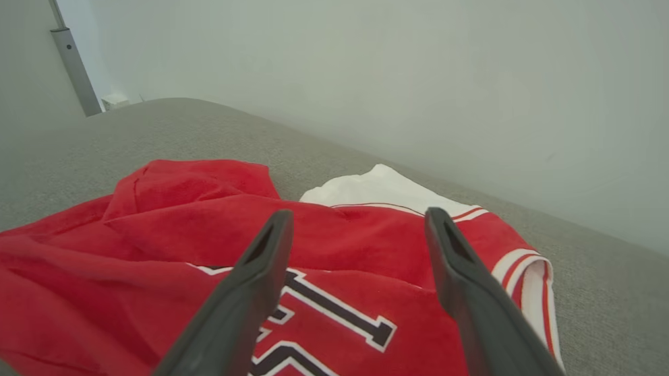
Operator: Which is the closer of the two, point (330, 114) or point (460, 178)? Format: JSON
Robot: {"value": "point (460, 178)"}
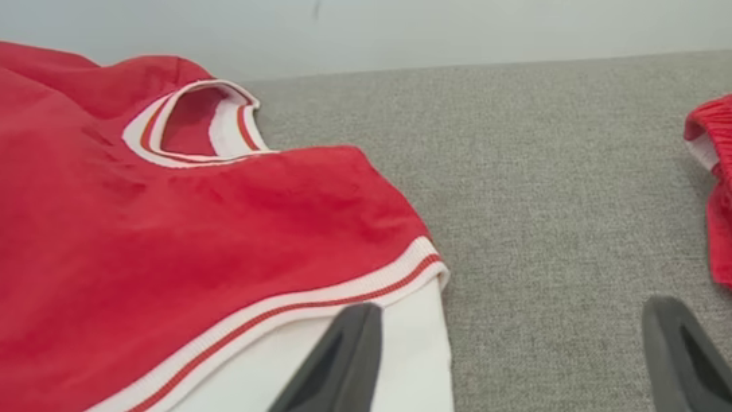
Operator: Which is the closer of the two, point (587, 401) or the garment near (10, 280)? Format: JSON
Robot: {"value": "point (587, 401)"}
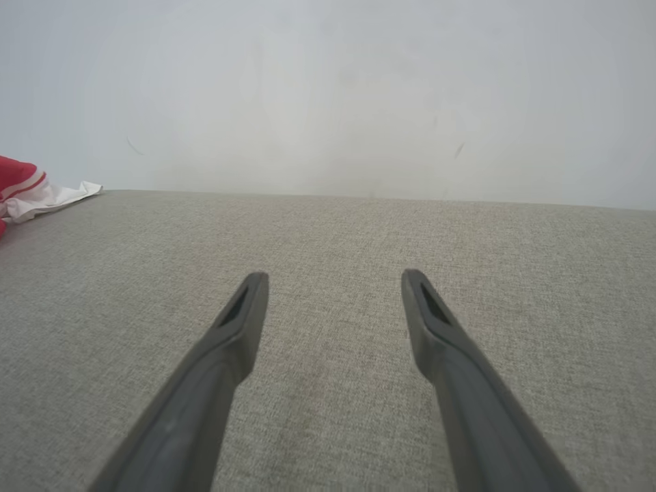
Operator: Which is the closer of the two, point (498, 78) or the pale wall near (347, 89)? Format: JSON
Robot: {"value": "point (498, 78)"}
